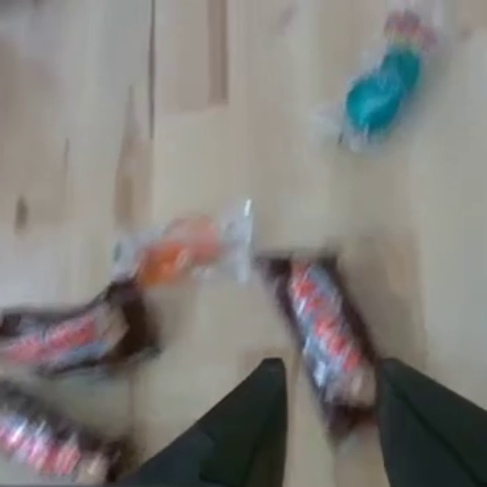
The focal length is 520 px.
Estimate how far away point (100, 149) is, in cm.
28.4
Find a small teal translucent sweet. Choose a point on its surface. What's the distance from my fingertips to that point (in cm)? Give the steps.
Where the fingertips would meet: pixel (333, 380), depth ≈ 11.0 cm
Small teal translucent sweet: pixel (381, 89), depth ≈ 23.3 cm
Forward = object depth − fingertip depth = 23.3 − 11.0 = 12.3 cm
Right of the fingertips ≈ 3.4 cm
Down from the fingertips ≈ -11.0 cm
Distance = √(forward² + right² + down²) = √(12.3² + 3.4² + (-11.0)²) = 16.8 cm
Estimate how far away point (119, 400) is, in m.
0.26
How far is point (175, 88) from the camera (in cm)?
27.7
